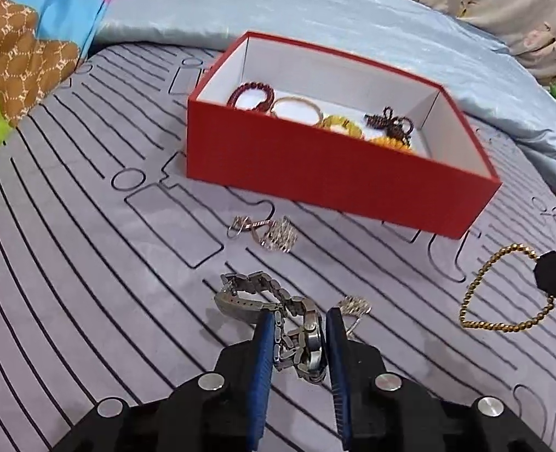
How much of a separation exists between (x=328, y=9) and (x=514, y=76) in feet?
2.083

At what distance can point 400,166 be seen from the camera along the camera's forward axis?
8.24 inches

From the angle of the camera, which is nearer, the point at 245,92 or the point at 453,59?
the point at 245,92

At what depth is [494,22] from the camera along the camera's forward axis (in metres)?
0.896

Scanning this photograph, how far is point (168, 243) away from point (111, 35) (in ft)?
1.208

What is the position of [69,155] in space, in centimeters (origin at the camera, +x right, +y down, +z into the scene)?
(-17.2, -5.7, 23.5)

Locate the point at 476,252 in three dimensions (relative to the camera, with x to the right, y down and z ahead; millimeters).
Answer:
(167, 22, 249)

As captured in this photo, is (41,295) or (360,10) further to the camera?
(360,10)

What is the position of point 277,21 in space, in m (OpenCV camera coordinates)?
(-0.005, -0.319, 0.457)

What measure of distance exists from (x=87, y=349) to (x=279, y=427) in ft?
0.350

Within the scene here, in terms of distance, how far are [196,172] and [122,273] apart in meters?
0.092

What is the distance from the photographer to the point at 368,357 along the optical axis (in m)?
0.088

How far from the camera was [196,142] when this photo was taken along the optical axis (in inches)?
8.56

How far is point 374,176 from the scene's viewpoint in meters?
0.219

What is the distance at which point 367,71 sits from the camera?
334 millimetres

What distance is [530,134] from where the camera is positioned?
0.462m

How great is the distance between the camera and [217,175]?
23.8cm

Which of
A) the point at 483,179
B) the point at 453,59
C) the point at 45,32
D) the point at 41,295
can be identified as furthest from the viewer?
the point at 453,59

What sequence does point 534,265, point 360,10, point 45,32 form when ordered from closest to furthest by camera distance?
1. point 534,265
2. point 45,32
3. point 360,10

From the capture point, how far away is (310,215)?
242 mm

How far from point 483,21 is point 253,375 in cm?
139.2

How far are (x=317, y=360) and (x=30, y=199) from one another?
226 millimetres

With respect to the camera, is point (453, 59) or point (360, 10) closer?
point (453, 59)
